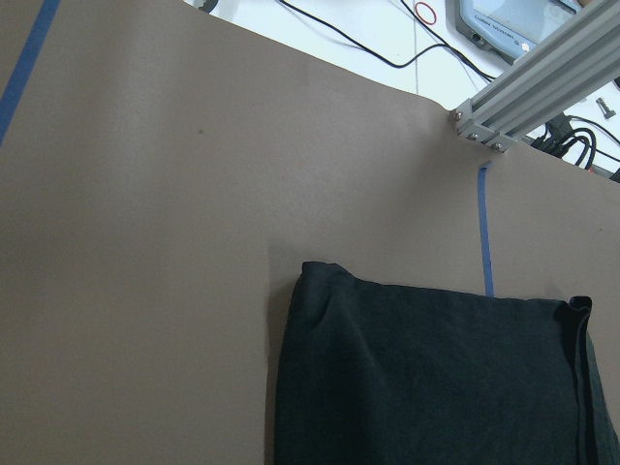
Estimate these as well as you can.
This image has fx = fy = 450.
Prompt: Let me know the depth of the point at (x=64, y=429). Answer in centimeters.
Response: 24.1

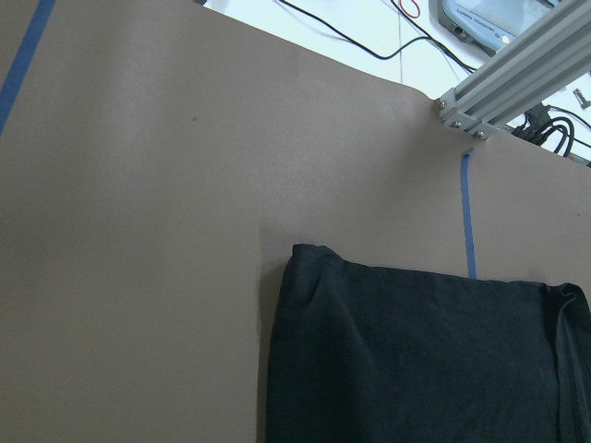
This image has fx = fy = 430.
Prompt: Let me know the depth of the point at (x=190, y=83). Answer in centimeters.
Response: 34.4

